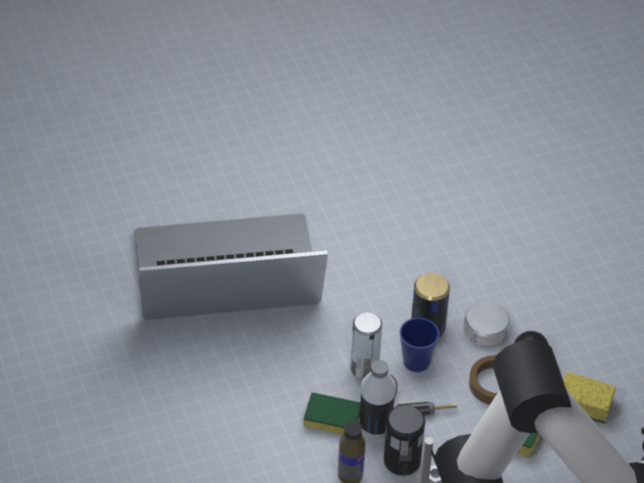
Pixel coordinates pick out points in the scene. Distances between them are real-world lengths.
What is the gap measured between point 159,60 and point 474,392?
108.7cm

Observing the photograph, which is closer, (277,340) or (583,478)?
(583,478)

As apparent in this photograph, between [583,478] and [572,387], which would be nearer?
[583,478]

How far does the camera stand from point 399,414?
302.2 cm

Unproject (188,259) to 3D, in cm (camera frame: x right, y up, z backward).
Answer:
(-25.5, -3.5, -339.7)

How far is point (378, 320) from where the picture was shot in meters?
3.146

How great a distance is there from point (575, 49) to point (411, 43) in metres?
0.355

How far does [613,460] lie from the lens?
2728 mm

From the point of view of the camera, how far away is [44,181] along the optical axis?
3.547m

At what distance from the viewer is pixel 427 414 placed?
3165 mm

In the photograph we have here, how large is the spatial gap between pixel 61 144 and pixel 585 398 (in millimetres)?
1202

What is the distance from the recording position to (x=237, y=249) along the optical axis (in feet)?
11.212

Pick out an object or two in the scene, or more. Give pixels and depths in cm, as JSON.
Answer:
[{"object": "can", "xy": [486, 324], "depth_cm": 327.5}]

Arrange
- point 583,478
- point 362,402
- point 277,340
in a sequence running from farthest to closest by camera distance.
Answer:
point 277,340, point 362,402, point 583,478

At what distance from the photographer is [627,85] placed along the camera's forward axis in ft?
12.386

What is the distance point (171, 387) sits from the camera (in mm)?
3204

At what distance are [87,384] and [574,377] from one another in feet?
2.884

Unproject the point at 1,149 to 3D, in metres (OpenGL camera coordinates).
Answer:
(-0.653, 0.188, -3.606)
